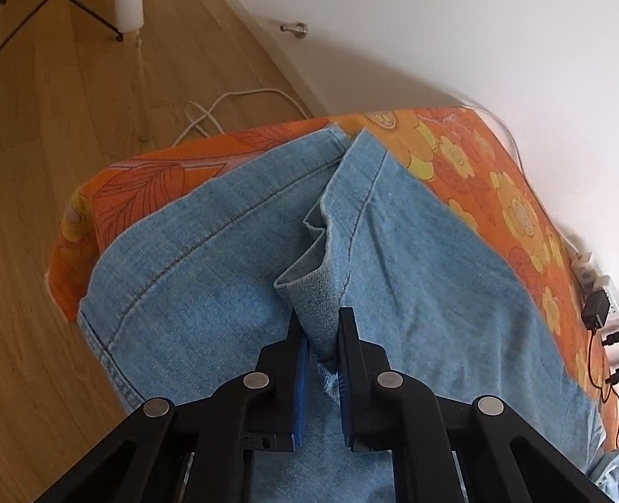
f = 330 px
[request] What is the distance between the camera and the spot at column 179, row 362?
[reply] Depth: 11.8 cm.
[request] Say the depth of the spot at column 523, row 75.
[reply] Around 41.3 cm.
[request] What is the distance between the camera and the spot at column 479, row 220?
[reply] 30.4 cm from the camera.
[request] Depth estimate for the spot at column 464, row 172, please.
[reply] Close to 33.5 cm.
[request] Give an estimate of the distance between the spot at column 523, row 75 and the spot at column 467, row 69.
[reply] ~10.9 cm
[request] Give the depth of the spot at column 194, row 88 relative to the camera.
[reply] I'd say 61.2 cm.
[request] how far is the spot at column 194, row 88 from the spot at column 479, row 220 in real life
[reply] ~61.6 cm
